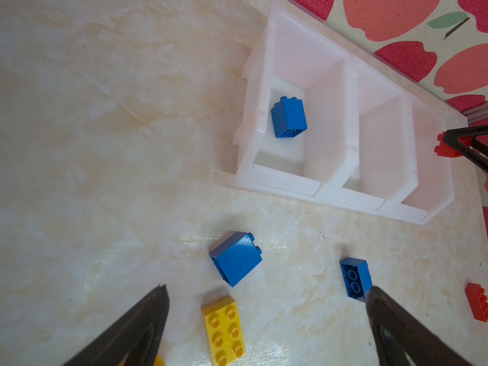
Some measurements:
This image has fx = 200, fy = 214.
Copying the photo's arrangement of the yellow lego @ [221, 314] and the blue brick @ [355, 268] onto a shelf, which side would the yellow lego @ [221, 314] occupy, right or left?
Left

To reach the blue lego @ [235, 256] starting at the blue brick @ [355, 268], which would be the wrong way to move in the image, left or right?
Right

